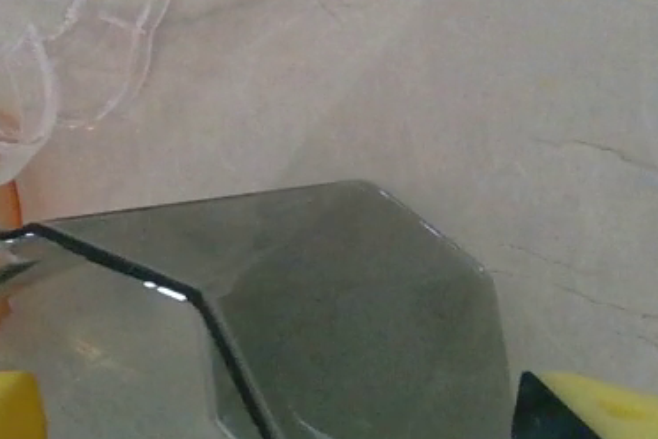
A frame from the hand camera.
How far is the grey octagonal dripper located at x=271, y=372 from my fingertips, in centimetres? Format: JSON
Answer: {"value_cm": 0.5}
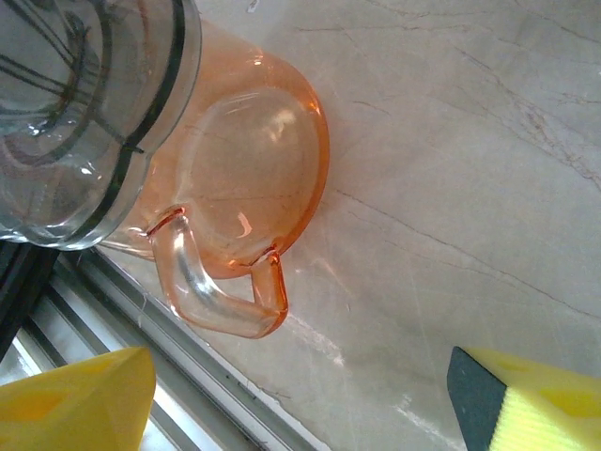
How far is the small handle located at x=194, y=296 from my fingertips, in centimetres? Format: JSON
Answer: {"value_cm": 3.3}
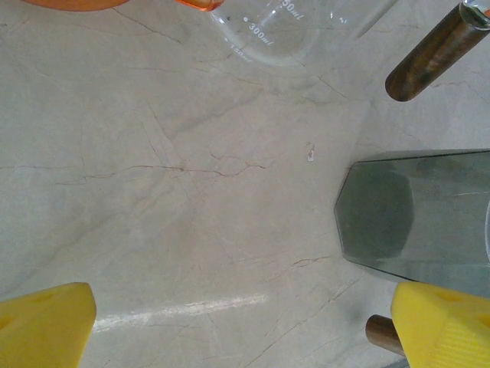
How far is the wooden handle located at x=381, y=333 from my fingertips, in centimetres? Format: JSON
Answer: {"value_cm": 15.1}
